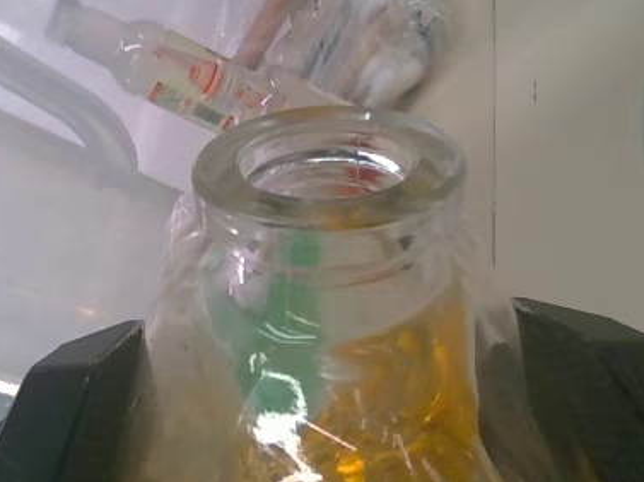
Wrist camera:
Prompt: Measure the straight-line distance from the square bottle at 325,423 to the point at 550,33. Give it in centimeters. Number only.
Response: 26.6

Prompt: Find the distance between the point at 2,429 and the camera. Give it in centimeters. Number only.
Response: 6.5

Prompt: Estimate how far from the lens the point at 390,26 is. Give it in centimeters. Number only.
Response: 35.5

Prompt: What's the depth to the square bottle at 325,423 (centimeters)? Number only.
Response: 8.0

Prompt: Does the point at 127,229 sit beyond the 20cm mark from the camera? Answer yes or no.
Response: Yes

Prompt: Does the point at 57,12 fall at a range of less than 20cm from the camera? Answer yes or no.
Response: No

